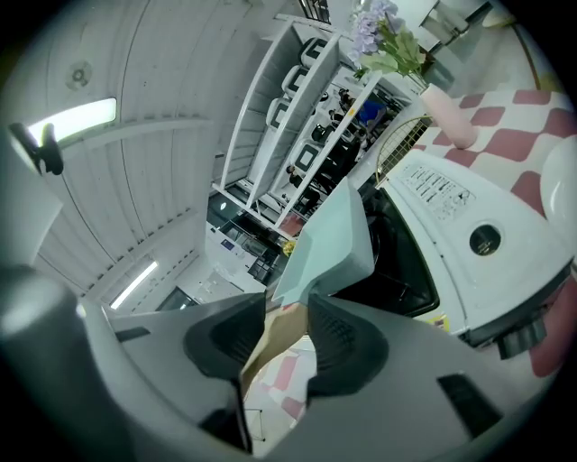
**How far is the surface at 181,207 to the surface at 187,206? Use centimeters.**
About 18 cm.

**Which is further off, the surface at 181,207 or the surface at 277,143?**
The surface at 181,207.

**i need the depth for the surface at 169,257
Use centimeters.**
About 290 cm.

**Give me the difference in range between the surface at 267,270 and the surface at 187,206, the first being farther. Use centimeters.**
About 215 cm.

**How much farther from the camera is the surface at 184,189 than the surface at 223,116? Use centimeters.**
About 60 cm.

